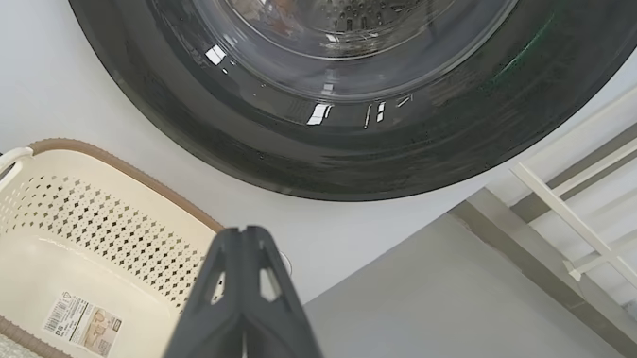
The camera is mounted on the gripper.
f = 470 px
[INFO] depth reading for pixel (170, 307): 54.8 cm.
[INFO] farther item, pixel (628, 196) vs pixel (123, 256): Pixel (628, 196).
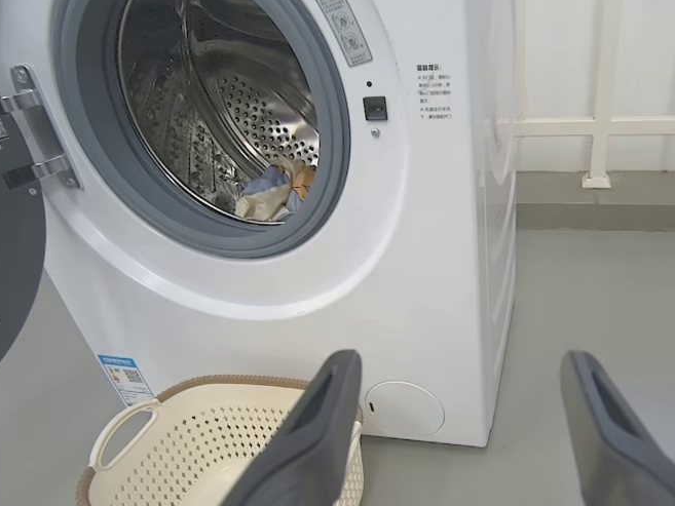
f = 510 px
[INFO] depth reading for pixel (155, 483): 63.7 cm.
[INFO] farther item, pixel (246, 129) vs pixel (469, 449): Pixel (246, 129).
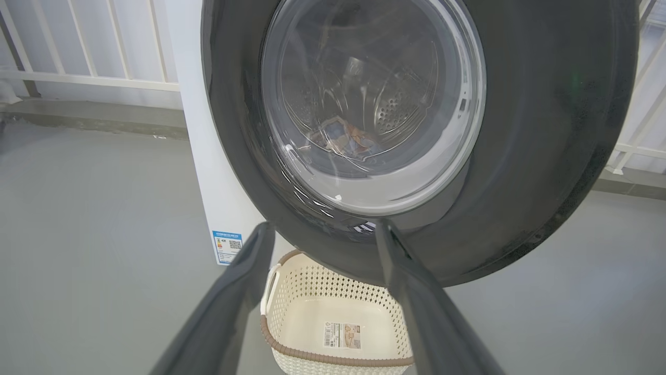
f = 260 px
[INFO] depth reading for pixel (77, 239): 63.7 cm.
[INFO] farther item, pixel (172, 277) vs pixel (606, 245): Pixel (606, 245).
